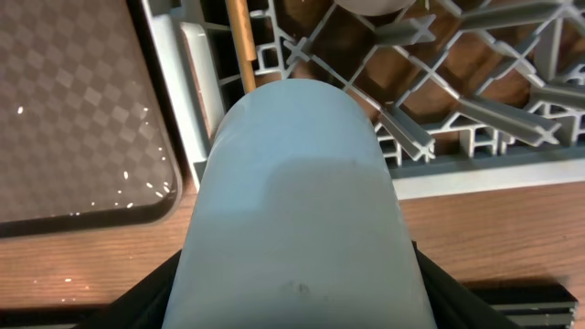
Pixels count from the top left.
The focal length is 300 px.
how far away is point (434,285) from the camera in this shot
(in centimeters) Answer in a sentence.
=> Point (434,285) has a depth from the camera of 6.9 cm.
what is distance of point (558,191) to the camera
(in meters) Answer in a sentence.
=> Relative to the camera, point (558,191) sits at a depth of 0.237 m.
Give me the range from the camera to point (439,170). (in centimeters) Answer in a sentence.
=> Looking through the camera, point (439,170) is about 21.4 cm away.
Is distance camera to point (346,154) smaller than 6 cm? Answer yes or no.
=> no
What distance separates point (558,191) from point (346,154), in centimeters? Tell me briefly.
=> Straight-line distance, point (558,191) to point (346,154): 25.7 cm.
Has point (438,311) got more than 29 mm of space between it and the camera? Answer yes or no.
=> yes
